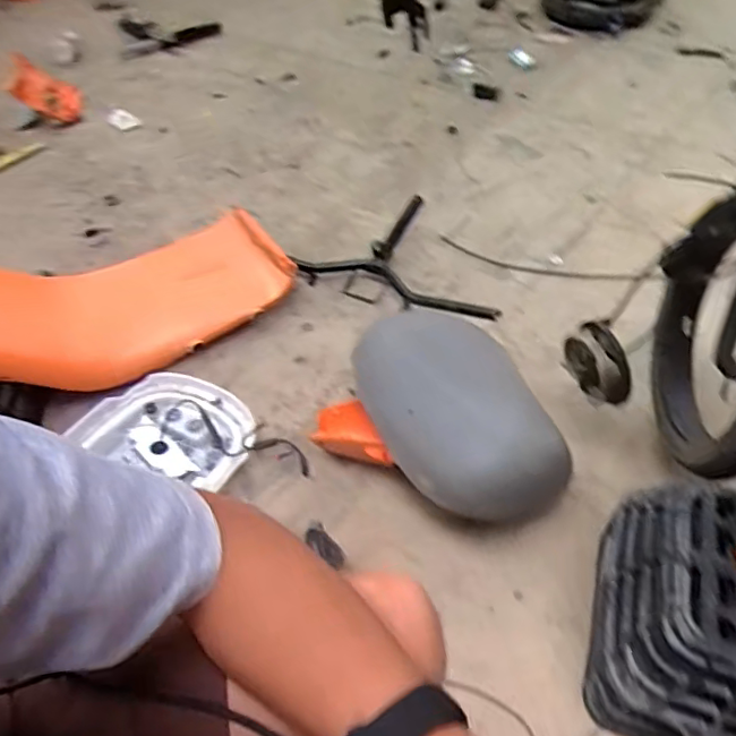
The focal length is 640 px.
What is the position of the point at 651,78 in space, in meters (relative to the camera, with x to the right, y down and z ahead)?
(0.819, -0.835, 1.855)

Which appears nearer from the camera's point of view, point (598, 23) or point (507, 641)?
point (507, 641)

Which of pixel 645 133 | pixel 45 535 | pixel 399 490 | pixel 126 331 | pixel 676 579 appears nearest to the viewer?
pixel 45 535

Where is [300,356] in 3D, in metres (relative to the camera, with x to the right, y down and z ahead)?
(-0.121, -0.021, 1.155)

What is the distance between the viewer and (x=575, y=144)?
1.581 m

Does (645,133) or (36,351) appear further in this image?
(645,133)

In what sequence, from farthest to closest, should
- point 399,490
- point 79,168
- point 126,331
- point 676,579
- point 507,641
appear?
point 79,168 → point 126,331 → point 399,490 → point 507,641 → point 676,579

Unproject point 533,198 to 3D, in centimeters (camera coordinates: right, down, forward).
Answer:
(37.6, -38.4, 145.8)

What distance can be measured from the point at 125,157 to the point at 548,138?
1029 mm

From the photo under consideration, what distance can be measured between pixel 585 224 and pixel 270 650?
123.7 centimetres

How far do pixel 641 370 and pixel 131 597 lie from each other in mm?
896

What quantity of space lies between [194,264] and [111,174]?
490mm

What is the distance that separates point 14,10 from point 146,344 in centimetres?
150.1

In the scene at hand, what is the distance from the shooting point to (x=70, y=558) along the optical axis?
298mm

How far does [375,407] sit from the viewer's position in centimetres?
88.3

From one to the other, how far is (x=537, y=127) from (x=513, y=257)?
1.602ft

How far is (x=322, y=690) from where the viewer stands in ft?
1.109

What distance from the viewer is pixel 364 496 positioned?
3.177 feet

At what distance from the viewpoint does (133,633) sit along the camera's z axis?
1.107 feet

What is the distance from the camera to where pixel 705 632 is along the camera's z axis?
2.018ft

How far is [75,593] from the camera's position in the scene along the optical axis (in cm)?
30.3

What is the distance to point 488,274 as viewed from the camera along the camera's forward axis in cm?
129.5

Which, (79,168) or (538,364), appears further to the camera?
(79,168)
